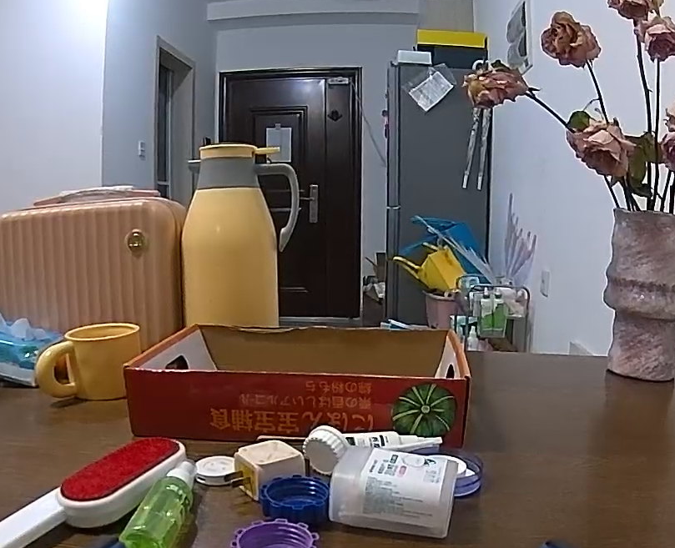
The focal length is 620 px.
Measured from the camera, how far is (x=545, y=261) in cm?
221.1

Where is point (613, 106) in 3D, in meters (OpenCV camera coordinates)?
(0.717, -0.472, 1.496)

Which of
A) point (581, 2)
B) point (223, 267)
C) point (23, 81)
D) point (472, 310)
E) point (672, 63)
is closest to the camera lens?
point (223, 267)

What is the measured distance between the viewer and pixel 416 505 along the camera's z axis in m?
0.387

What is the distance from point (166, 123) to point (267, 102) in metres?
1.059

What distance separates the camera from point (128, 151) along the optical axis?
3.366 metres

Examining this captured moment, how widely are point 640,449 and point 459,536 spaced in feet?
0.871

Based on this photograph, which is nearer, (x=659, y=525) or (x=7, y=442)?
(x=659, y=525)

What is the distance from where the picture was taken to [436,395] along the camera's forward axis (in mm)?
543

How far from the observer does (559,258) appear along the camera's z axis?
6.702 feet

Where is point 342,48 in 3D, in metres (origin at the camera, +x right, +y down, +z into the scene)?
(0.042, -1.909, 4.999)

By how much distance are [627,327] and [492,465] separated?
429 mm

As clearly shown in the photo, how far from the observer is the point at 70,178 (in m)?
3.009

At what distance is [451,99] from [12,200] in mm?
2437

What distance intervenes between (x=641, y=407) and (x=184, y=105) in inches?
170.60

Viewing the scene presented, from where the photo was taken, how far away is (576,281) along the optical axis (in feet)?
5.994

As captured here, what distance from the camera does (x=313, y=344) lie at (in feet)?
2.571

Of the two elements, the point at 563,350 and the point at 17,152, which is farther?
the point at 17,152

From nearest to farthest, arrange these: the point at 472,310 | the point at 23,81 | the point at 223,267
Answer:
the point at 223,267 < the point at 472,310 < the point at 23,81

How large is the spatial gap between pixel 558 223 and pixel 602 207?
43.2 cm

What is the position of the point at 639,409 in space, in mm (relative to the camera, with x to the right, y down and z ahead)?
(366, 150, 676)

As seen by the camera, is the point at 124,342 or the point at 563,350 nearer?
the point at 124,342

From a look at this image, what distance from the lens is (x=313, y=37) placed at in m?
4.992
